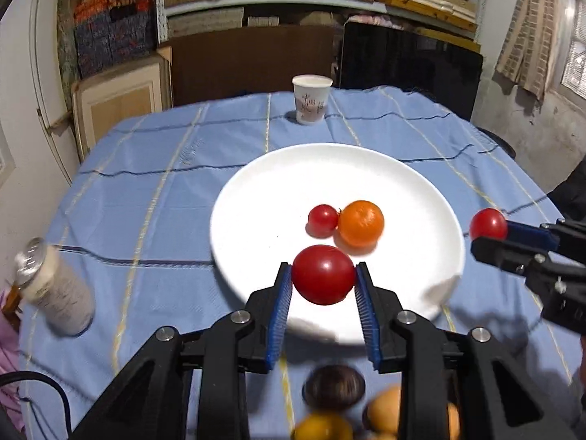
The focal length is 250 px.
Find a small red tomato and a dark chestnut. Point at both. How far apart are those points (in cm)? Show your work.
Small red tomato: at (322, 271), depth ≈ 10.9 cm
Dark chestnut: at (333, 388), depth ≈ 14.0 cm
Gap in the image plane ≈ 9.5 cm
Depth gap = 14.0 − 10.9 = 3.1 cm
Straight-line distance = √(gap in the image plane² + depth gap²) = √(9.5² + 3.1²) = 10.0 cm
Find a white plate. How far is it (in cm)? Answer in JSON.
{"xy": [259, 218], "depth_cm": 25.9}
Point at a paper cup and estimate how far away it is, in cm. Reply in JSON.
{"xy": [310, 89], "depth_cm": 39.8}
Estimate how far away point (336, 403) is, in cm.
13.3
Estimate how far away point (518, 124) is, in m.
1.151
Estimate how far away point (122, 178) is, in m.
0.300
